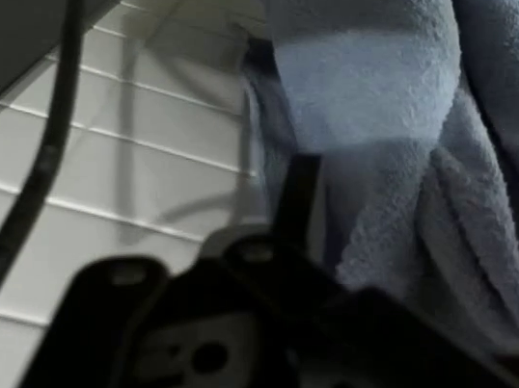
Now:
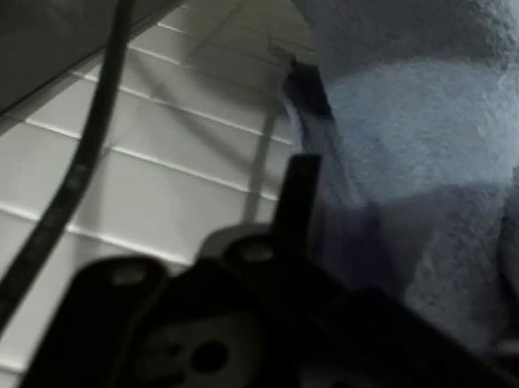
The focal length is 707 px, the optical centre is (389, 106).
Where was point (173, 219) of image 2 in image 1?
[143, 190]
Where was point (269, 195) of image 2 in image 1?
[229, 167]
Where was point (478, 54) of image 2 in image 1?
[408, 50]
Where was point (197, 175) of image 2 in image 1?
[166, 151]
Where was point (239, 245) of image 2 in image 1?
on the gripper
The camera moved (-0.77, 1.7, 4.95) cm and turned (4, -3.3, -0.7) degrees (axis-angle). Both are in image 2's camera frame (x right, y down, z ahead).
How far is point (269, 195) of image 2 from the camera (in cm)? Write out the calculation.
Match in image 1: (229, 167)
Lens distortion: small
Corrected for the turn = (229, 167) rotated by (-4, 3.3, 0.7) degrees = (269, 214)
Shift in y = 214 - 195 = 19 px
Pixels from centre = 214 - 106 = 108 px
Depth = (focal length × move down - pixels from centre × move ahead) / shift = (707 × 1.7 - 108 × 4.95) / 19 = (1201.9 - 534.6) / 19 = 667.3 / 19 = 35.1 cm
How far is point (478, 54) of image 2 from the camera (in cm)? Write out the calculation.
Match in image 1: (408, 50)
Lens distortion: small
Corrected for the turn = (408, 50) rotated by (-4, 3.3, 0.7) degrees = (449, 100)
Shift in y = 100 - 54 = 46 px
Pixels from centre = 100 - 106 = -6 px
Depth = (focal length × move down - pixels from centre × move ahead) / shift = (707 × 1.7 - (-6) × 4.95) / 46 = (1201.9 - (-29.7)) / 46 = 1231.6 / 46 = 26.8 cm
